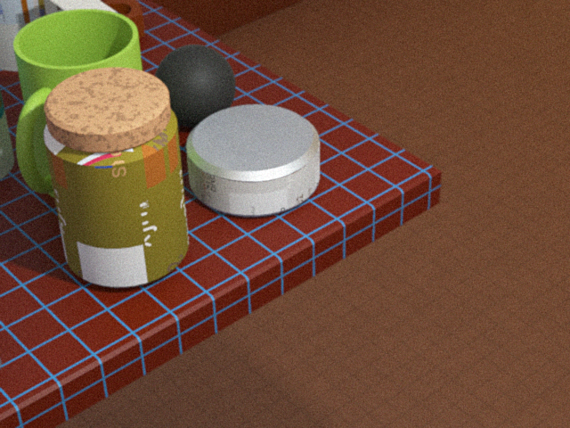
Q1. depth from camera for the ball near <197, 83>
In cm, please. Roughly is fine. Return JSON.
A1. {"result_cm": 76}

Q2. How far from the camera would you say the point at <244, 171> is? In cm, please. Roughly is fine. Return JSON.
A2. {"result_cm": 69}

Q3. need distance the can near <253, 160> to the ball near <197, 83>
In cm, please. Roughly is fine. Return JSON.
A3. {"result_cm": 9}

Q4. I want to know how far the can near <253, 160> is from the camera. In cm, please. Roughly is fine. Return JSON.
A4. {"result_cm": 70}

